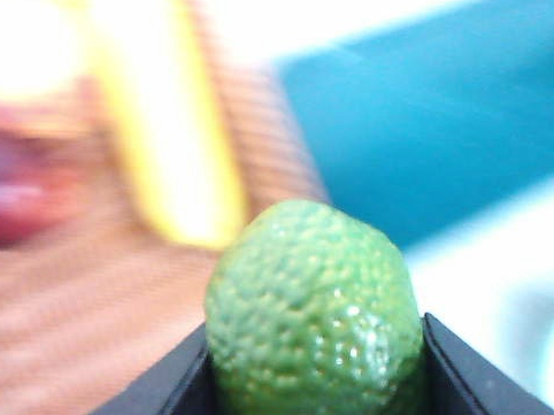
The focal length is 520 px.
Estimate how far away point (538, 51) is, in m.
0.388
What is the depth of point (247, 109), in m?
0.310
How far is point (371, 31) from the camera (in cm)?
37.1
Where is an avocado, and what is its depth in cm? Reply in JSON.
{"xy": [314, 359], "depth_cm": 8.8}
